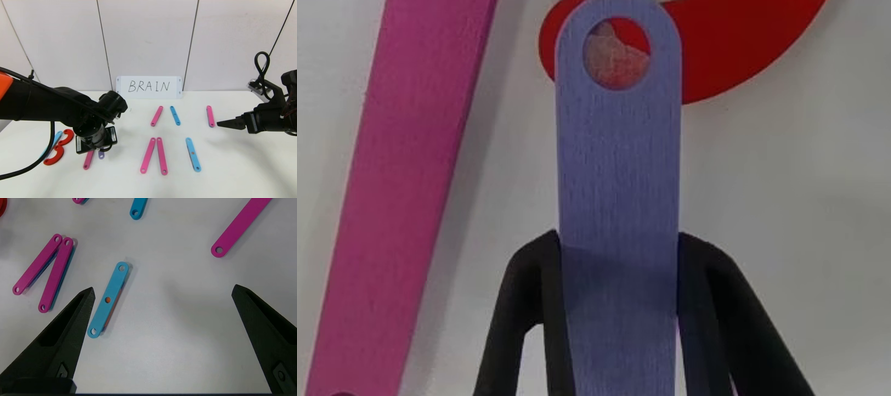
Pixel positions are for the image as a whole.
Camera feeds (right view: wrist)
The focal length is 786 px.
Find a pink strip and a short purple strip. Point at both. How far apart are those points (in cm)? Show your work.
Pink strip: pixel (421, 142), depth ≈ 14.6 cm
Short purple strip: pixel (616, 167), depth ≈ 11.2 cm
Gap across the image ≈ 3.6 cm
Depth gap = 14.6 - 11.2 = 3.4 cm
Total distance = √(gap across the image² + depth gap²) = √(3.6² + 3.4²) = 5.0 cm
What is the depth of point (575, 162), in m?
0.112
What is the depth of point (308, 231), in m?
0.156
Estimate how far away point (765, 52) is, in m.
0.137
